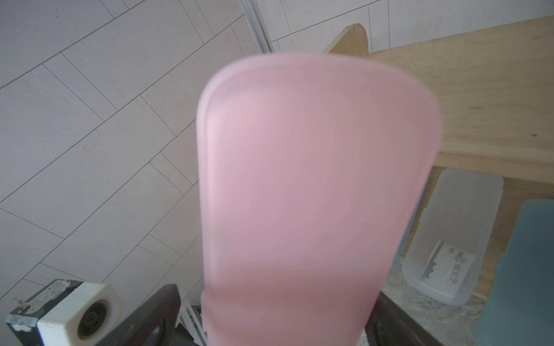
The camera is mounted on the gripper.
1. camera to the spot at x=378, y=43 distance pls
40.7 cm
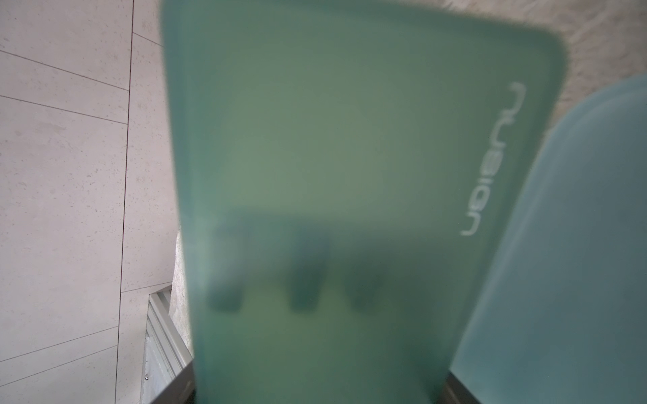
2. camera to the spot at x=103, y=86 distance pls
27.4 cm
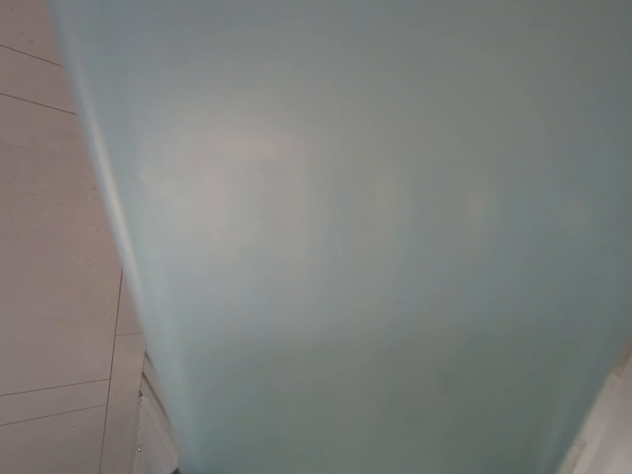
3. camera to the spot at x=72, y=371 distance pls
46.9 cm
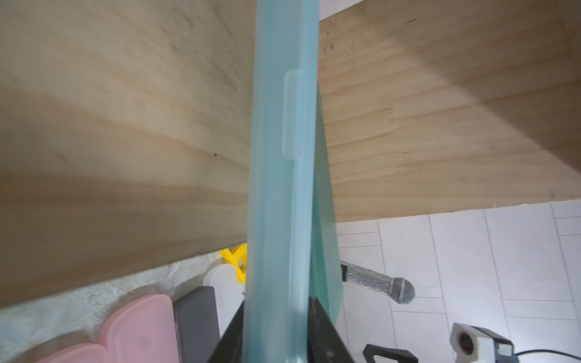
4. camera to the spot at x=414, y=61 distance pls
17.1 cm
